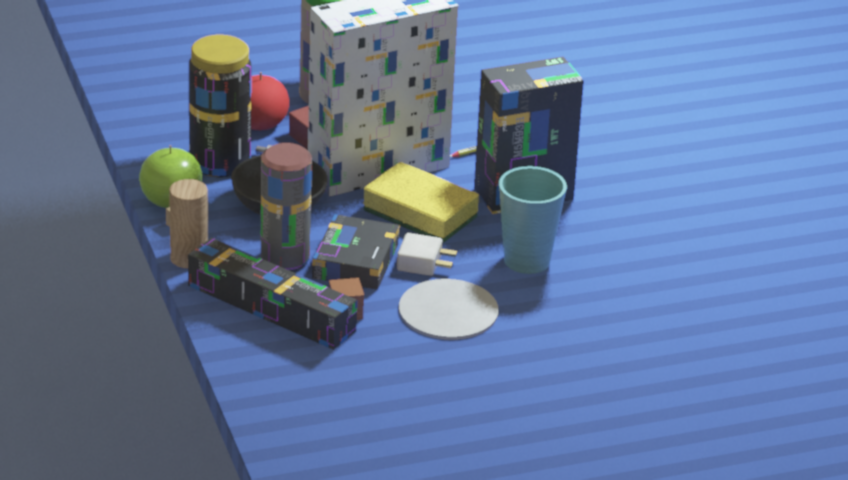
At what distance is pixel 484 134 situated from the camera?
10.063ft

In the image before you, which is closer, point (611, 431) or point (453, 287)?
point (611, 431)

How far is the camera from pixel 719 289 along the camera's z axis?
298.4 centimetres

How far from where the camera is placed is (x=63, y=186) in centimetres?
440.8

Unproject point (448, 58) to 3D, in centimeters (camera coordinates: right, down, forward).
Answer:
(2.7, -20.1, 307.9)

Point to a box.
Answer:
[380,88]

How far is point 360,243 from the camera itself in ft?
9.78

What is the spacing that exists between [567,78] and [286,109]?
35.7cm

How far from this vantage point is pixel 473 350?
9.428 ft

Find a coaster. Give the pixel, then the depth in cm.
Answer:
(448,309), 292.6 cm

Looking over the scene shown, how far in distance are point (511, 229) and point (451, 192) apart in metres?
0.12

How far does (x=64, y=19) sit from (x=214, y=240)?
0.58 meters

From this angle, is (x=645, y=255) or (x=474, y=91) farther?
(x=474, y=91)

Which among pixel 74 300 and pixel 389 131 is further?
pixel 74 300

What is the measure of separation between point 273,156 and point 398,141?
231 mm

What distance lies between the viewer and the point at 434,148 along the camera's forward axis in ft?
10.30

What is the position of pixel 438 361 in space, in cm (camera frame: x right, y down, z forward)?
(1.5, 12.5, 285.5)

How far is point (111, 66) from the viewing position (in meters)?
3.32

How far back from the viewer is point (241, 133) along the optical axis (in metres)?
3.10
